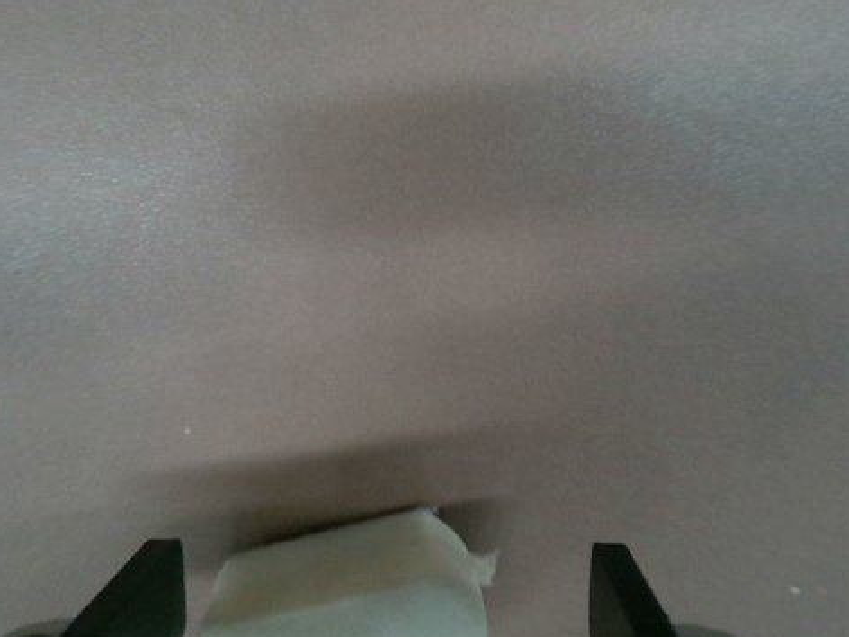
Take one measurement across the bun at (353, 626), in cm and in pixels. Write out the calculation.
Physical size ≈ 6.2 cm
Endpoints: (198, 626), (488, 626)
Apparent size = 488 - 198 = 290 px
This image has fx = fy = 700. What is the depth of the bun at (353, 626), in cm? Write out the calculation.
Distance = focal length × physical size / apparent size = 700 × 6.2 / 290 = 15.0 cm
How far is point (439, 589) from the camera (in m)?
0.149
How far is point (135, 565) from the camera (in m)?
0.136
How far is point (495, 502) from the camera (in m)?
0.180
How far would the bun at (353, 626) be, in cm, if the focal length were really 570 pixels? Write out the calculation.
Distance = focal length × physical size / apparent size = 570 × 6.2 / 290 = 12.2 cm
